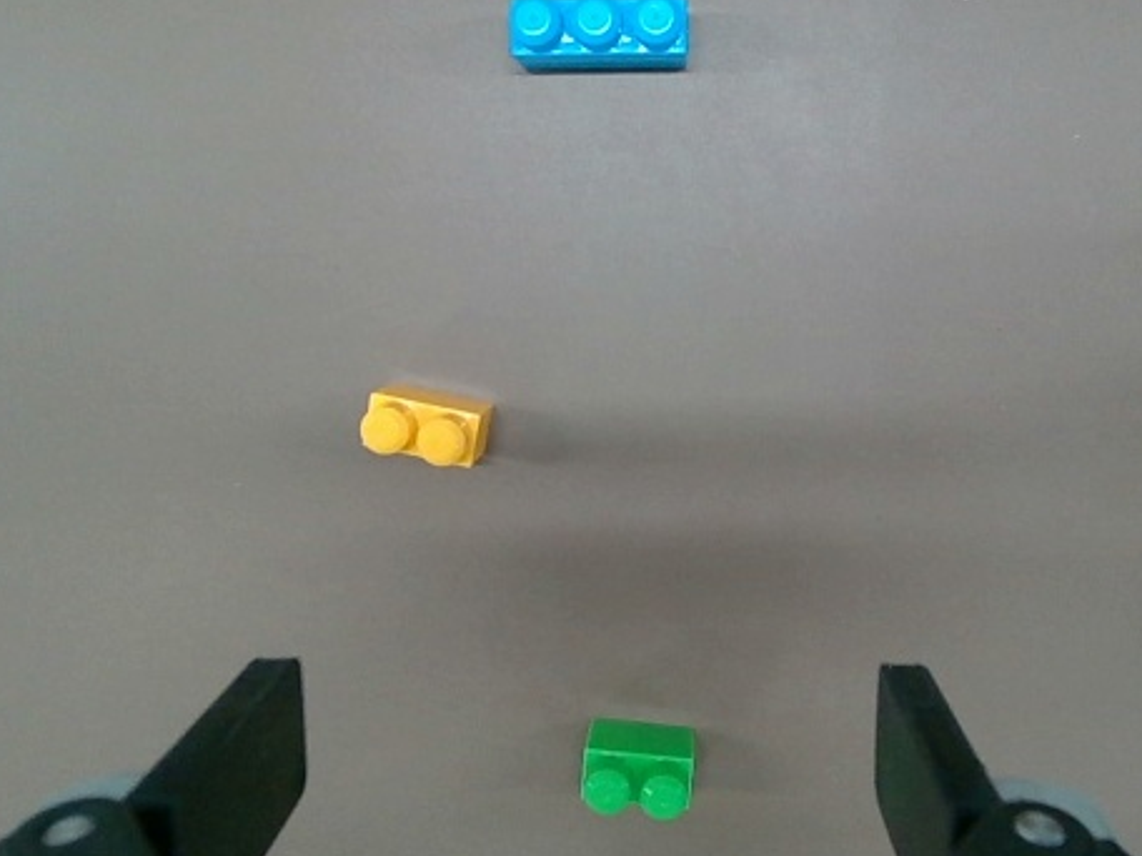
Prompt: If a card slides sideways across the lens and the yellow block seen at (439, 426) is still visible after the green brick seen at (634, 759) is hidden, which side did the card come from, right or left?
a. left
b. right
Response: b.

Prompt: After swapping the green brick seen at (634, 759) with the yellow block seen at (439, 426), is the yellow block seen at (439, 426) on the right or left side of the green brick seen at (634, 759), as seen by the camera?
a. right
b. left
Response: a.

